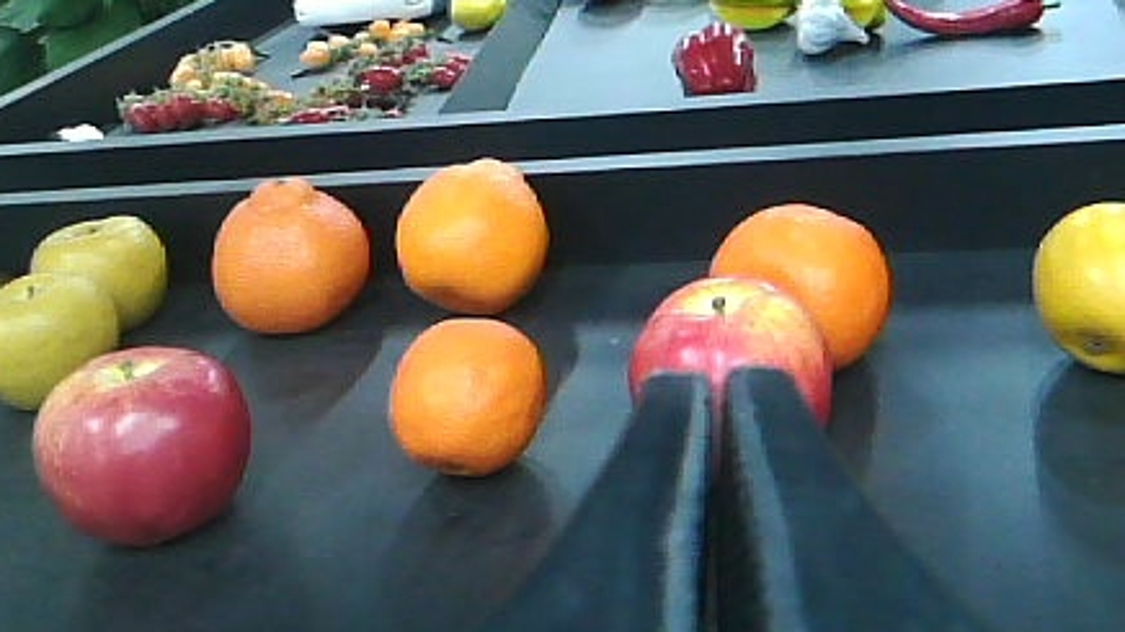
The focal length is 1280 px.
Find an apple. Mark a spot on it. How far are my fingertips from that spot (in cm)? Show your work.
Where the fingertips would meet: pixel (703, 472), depth ≈ 12.0 cm
Apple: pixel (140, 442), depth ≈ 60.5 cm
Ahead = object depth - fingertip depth = 60.5 - 12.0 = 48.5 cm
Right of the fingertips ≈ -26.1 cm
Down from the fingertips ≈ 10.5 cm
Total distance = sqrt(ahead^2 + right^2 + down^2) = sqrt(48.5^2 + (-26.1)^2 + 10.5^2) = 56.1 cm
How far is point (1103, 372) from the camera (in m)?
0.667
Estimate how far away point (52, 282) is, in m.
0.798
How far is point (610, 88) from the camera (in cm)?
122.1
